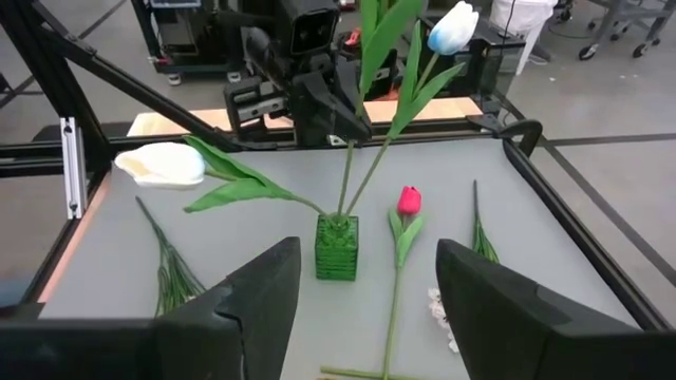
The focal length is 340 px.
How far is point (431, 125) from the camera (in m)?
0.67
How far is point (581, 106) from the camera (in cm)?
244.8
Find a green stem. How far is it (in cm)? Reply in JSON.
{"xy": [388, 140], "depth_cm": 34.4}
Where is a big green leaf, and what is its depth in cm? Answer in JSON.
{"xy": [245, 189], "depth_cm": 25.8}
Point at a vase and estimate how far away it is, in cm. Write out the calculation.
Pixel: (336, 239)
Endpoints: (315, 247), (357, 248)
Apparent size = √((357 − 315)² + (248 − 247)²) = 42 px
Real size ≈ 4.9 cm
Depth = focal length × real size / apparent size = 340 × 4.9 / 42 = 39.7 cm
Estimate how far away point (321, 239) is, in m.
0.40
